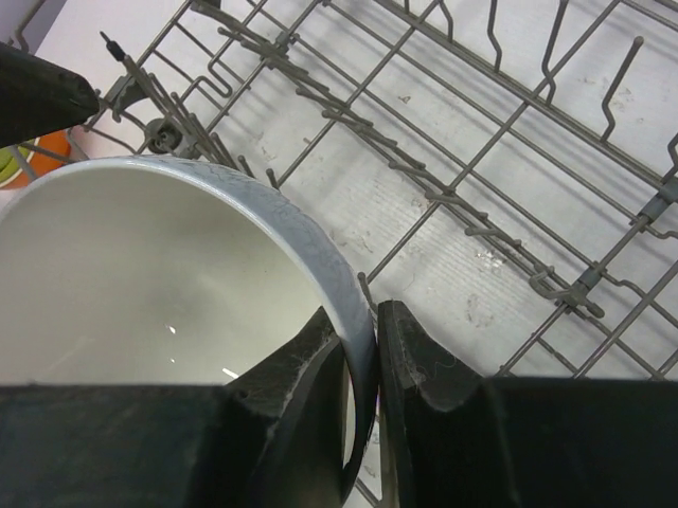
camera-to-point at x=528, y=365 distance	316 millimeters
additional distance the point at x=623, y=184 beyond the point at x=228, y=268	151 millimeters
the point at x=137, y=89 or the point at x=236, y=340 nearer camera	The point at x=236, y=340
